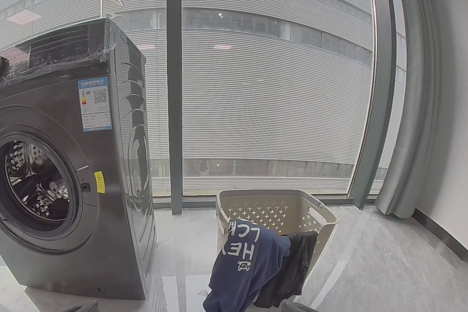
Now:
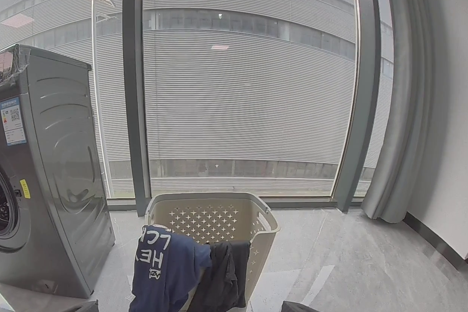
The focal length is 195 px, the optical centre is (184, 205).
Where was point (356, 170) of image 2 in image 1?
[372, 169]
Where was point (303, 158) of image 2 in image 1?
[325, 158]
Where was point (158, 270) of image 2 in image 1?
[248, 262]
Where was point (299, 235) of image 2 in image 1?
hidden
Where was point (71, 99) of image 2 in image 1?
[136, 90]
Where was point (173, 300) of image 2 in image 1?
[250, 292]
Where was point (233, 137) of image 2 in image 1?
[263, 137]
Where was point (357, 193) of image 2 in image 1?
[372, 191]
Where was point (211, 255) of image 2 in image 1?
[290, 246]
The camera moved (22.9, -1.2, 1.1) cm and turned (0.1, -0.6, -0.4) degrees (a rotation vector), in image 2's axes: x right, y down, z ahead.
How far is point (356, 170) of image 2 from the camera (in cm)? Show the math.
In image 1: (372, 169)
Lens distortion: too large to triangulate
Depth by eye ≈ 110.5 cm
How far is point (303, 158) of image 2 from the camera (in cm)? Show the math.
In image 1: (325, 158)
Lens distortion: too large to triangulate
Depth by eye ≈ 125.1 cm
